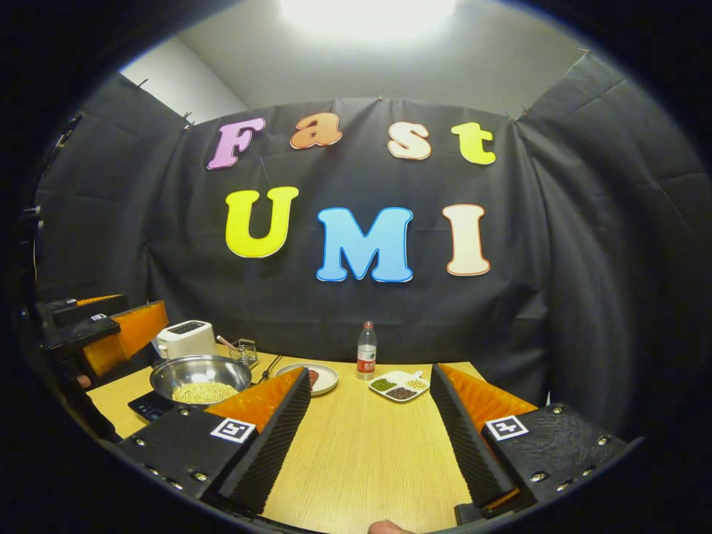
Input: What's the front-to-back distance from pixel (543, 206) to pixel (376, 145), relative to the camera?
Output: 7.5 inches.
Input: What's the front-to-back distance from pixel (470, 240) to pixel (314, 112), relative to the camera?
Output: 4.9 inches.
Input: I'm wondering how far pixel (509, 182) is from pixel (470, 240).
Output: 14.0 inches.
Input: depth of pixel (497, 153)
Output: 31.0 inches.
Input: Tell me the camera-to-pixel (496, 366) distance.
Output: 29.0 inches.
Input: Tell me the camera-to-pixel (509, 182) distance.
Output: 30.3 inches.
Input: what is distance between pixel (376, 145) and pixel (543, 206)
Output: 28.6 inches.
